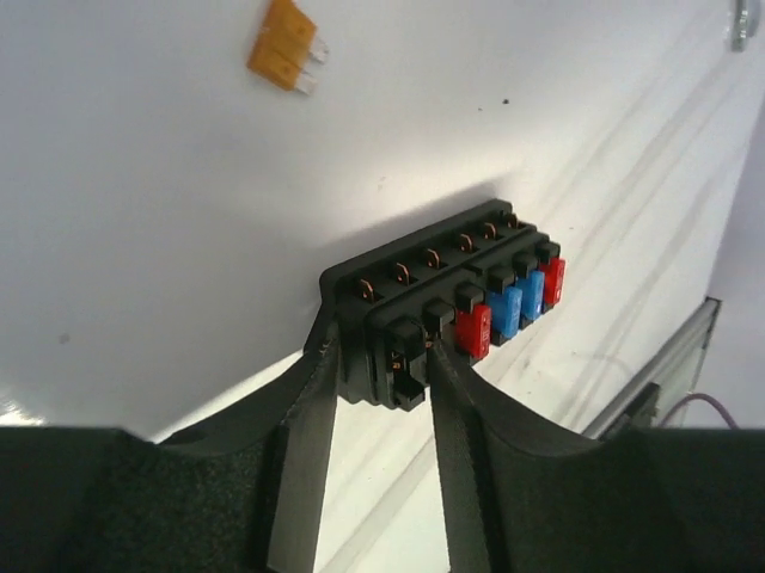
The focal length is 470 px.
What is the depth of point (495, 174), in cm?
19.6
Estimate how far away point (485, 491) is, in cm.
7.0
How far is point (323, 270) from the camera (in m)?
0.150
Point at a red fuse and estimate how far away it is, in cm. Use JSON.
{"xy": [473, 327], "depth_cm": 16.1}
